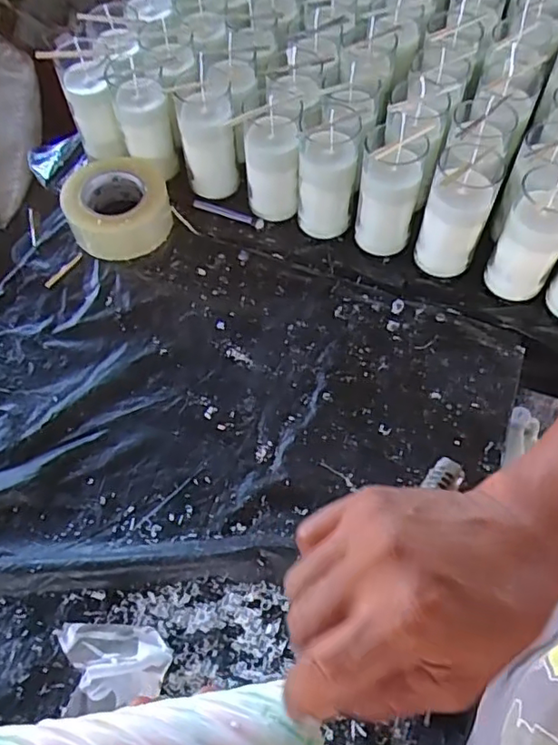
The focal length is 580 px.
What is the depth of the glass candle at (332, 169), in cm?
67.3
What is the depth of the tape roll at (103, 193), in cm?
73.4
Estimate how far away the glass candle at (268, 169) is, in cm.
69.6
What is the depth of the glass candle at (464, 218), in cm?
64.3
